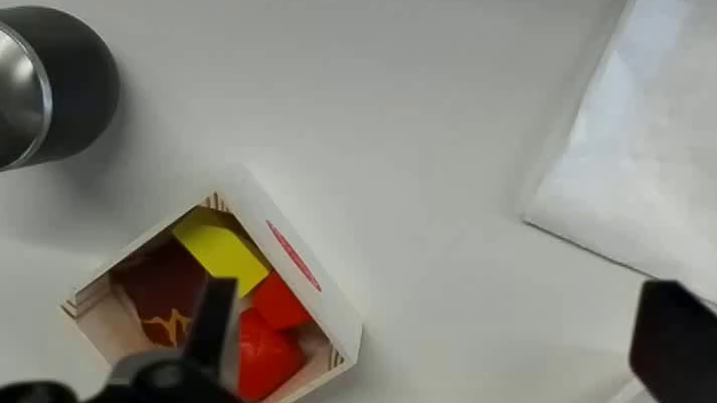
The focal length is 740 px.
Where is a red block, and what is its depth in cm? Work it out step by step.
Location: (278, 306)
Edge pixels: (260, 283), (294, 326)
Span in pixels = sqrt((294 - 260)^2 + (326 - 283)^2) = 55 px
Actual span: about 3.3 cm
Depth = focal length * actual span / span in pixels = 740 * 3.3 / 55 = 44.4 cm
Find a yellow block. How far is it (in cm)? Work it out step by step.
Location: (224, 252)
Edge pixels: (188, 214), (256, 286)
Span in pixels = sqrt((256 - 188)^2 + (286 - 214)^2) = 99 px
Actual span: about 6.0 cm
Depth = focal length * actual span / span in pixels = 740 * 6.0 / 99 = 44.8 cm
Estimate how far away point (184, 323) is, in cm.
48.4
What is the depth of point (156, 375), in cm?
11.4
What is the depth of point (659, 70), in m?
0.41
